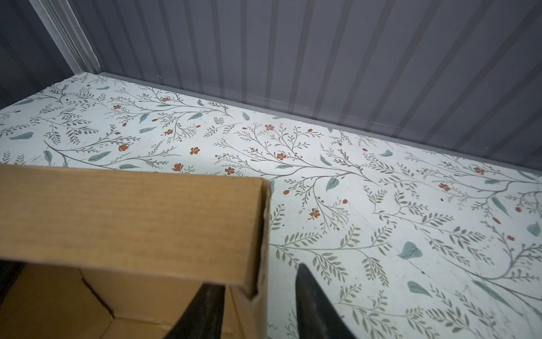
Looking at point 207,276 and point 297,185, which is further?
point 297,185

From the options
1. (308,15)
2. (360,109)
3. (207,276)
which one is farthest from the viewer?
(360,109)

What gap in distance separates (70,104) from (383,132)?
65.2 centimetres

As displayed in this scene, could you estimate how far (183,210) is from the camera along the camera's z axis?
0.271ft

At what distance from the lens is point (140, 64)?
1.564 ft

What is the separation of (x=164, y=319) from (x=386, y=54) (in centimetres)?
44.6

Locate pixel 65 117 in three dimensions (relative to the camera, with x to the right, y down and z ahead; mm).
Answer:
(-369, -83, 359)

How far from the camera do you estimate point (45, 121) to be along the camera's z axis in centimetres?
34.9

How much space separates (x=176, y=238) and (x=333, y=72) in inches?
15.04

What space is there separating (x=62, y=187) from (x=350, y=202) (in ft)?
0.951

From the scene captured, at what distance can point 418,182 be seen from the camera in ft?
0.996

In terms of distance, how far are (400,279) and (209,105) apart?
1.335 feet

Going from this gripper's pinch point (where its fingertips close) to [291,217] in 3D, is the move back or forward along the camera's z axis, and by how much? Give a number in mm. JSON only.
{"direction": "forward", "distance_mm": 158}

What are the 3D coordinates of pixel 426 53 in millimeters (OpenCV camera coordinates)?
(263, -164, 300)

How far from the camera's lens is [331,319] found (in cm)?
6.1

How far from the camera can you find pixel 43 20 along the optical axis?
42.0cm

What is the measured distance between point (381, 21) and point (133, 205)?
15.28 inches

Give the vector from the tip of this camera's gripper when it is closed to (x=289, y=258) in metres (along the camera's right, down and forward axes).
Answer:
(0.034, 0.050, 0.126)

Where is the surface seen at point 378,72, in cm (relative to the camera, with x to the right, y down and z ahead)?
(20.9, -15.3, 33.7)

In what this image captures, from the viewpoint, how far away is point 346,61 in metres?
0.341

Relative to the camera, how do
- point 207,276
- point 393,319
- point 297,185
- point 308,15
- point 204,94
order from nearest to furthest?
1. point 207,276
2. point 393,319
3. point 297,185
4. point 308,15
5. point 204,94

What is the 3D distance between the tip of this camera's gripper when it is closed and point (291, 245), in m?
0.146

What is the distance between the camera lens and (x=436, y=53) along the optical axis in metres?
0.297

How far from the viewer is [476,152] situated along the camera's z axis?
0.378 meters

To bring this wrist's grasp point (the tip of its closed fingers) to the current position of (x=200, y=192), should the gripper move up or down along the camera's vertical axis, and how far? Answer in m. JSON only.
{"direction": "up", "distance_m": 0.038}

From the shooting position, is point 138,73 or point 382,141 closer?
point 382,141

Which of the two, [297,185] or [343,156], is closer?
[297,185]
